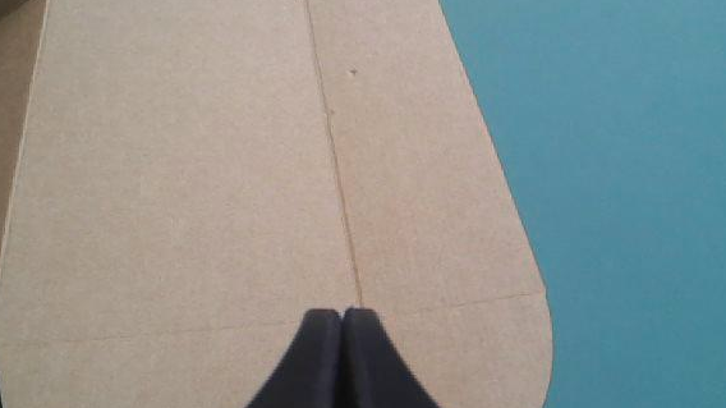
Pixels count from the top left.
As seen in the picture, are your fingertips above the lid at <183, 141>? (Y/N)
N
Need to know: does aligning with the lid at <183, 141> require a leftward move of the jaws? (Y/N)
Y
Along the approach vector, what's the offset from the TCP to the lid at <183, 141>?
~275 millimetres
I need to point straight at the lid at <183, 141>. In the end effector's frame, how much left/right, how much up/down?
95 millimetres to the left, 39 millimetres down
